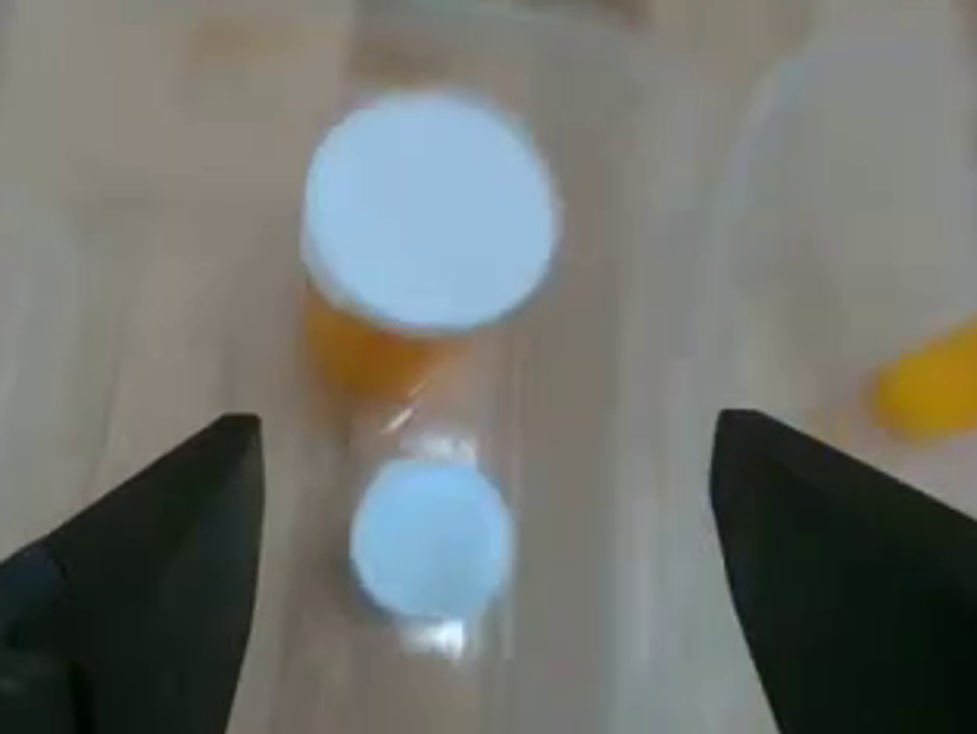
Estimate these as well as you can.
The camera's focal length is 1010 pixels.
Q: camera frame: the location of the bin at (x=663, y=117) relative to the smaller white-capped bottle at (x=432, y=538), as left/right, up/down, forward/back distances? Use millimeters.
A: right 70, up 84, forward 109
Q: Thinking about the bin at (x=663, y=117), would the round white cap at (x=426, y=245) need to go farther away from the camera or closer to the camera to end up in the same spot?
A: farther
Q: Relative to where the bin at (x=663, y=117) is in the frame, is the round white cap at (x=426, y=245) up or down?
A: down
